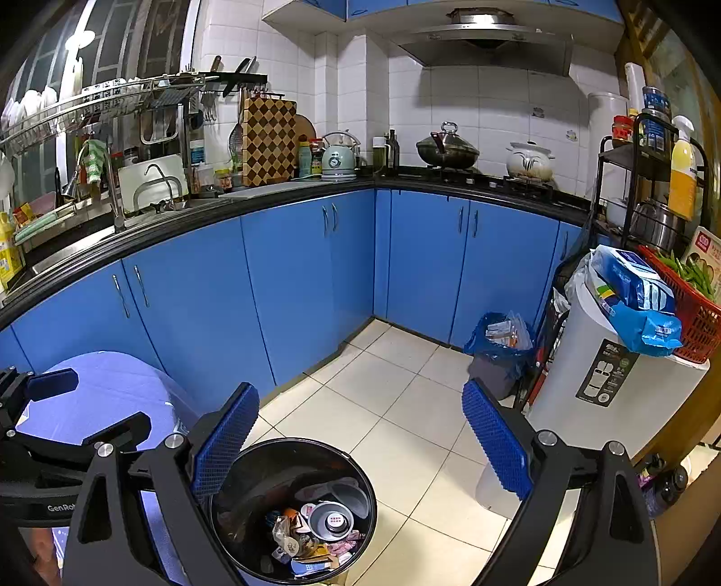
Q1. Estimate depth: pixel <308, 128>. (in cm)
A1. 135.2 centimeters.

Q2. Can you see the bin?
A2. Yes.

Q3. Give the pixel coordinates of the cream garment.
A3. This photo doesn't show any cream garment.

